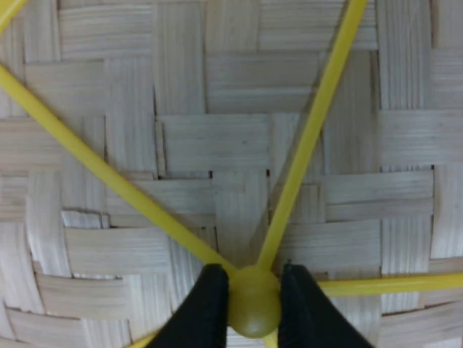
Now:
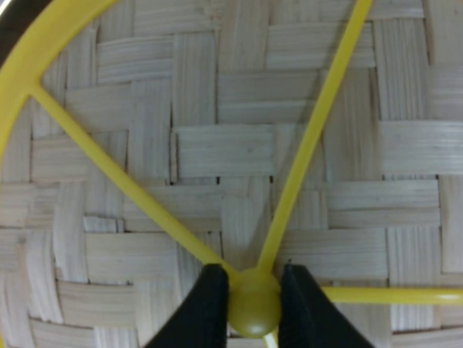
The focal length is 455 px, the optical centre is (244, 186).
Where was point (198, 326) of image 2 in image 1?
on the gripper
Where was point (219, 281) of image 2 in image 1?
on the gripper
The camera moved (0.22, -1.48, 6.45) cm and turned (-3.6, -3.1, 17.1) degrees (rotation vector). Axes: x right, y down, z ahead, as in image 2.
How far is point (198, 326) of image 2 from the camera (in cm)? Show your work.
Same point in image 1: it moves with the camera, so can't triangulate
Depth by eye ≈ 8.5 cm
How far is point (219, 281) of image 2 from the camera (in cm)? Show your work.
Same point in image 1: it moves with the camera, so can't triangulate
Depth by eye ≈ 10.4 cm
